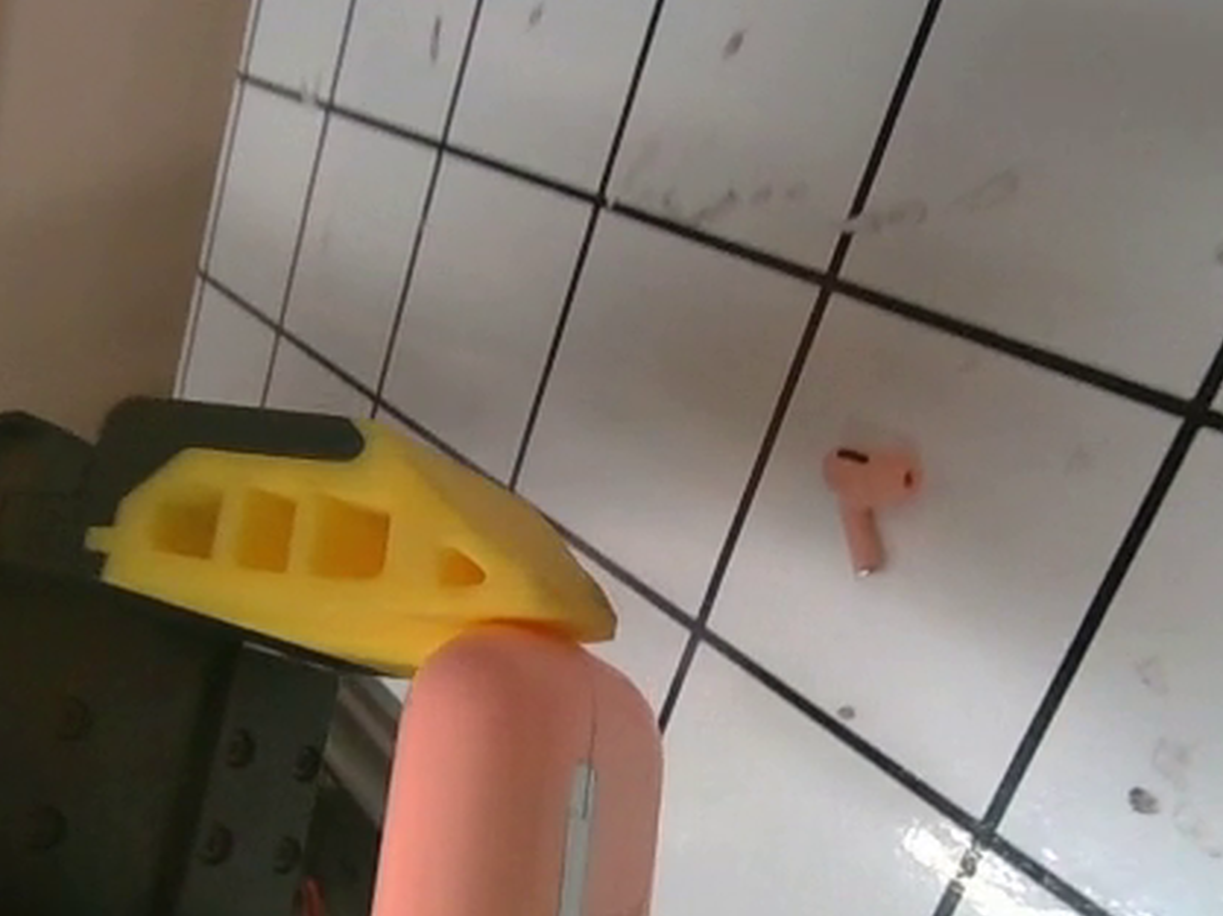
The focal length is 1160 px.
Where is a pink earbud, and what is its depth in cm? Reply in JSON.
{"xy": [870, 504], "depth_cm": 27.6}
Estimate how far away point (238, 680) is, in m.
0.189
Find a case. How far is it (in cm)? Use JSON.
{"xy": [510, 885], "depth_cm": 12.1}
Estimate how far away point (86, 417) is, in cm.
68.4
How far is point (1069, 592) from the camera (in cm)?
24.5
